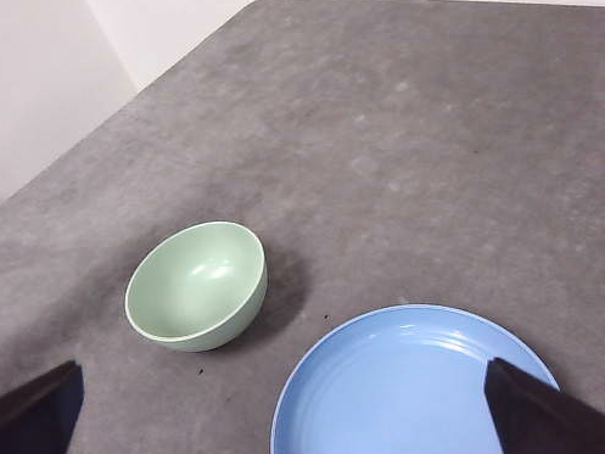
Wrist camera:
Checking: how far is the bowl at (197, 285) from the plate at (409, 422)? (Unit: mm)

The distance is about 256mm.

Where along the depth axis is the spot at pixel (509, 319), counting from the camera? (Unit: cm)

The spot at pixel (509, 319) sits about 43.5cm away.

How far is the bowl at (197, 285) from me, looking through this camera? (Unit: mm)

554mm.

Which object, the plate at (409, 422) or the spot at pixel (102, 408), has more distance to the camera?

The spot at pixel (102, 408), I'd say.

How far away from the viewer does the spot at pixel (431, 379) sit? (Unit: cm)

Depth: 41.6cm.

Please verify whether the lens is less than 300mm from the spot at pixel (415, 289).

no

